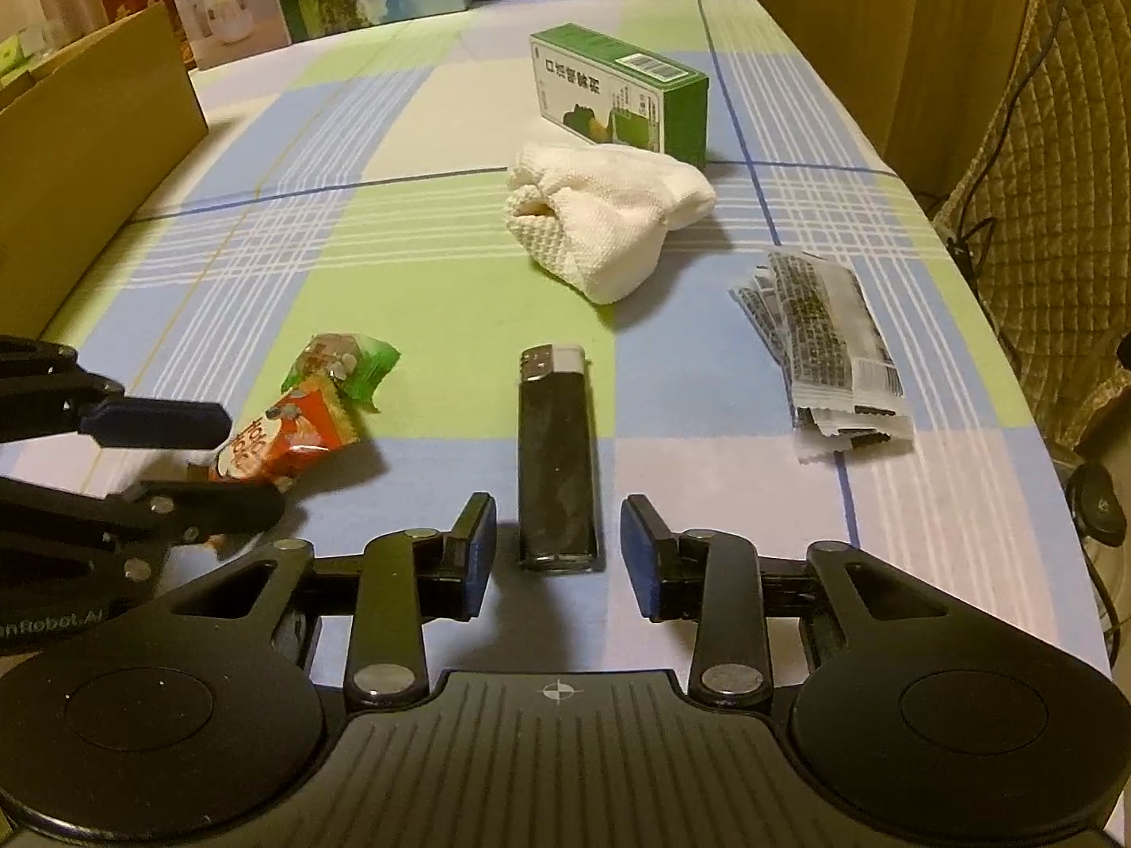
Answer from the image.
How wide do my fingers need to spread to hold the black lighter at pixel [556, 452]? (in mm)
22 millimetres

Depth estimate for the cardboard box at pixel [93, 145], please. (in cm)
29.2 centimetres

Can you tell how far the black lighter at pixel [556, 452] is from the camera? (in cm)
18.0 centimetres

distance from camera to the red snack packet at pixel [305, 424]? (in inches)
7.1 inches

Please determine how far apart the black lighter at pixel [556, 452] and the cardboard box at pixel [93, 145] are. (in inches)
15.0 inches

